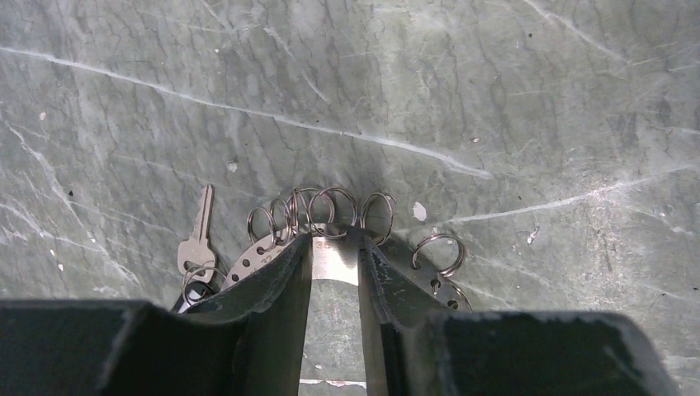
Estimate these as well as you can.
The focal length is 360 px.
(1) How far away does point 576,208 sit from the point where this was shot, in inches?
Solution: 5.5 inches.
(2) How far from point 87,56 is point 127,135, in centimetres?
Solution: 4.9 centimetres.
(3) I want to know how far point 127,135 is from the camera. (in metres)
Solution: 0.194 metres.
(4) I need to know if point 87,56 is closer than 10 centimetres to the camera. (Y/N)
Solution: N.
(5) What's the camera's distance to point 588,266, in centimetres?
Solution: 14.2 centimetres.
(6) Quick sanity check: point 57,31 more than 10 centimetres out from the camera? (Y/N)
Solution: Y.
